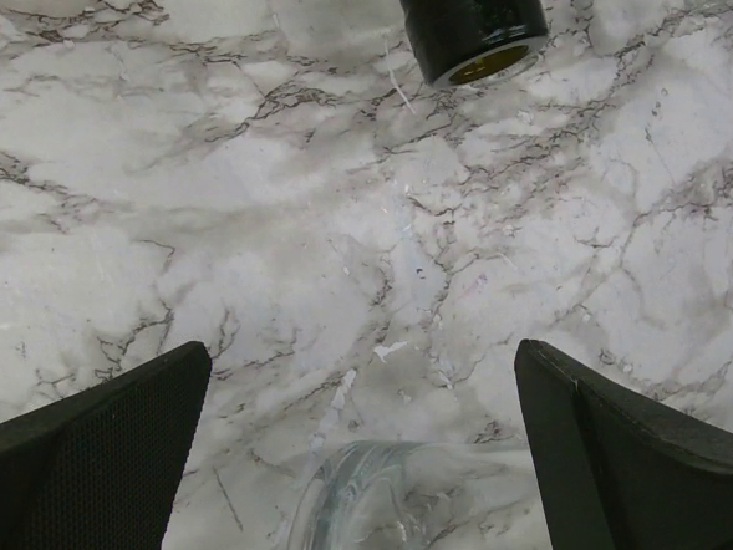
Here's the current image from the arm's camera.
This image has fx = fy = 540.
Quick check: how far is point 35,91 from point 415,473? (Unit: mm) 240 mm
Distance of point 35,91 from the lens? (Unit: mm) 221 mm
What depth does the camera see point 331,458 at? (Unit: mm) 255 mm
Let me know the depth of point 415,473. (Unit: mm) 270 mm
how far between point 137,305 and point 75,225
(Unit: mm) 40 mm
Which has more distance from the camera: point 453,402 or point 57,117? point 453,402
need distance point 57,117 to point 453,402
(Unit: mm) 223 mm
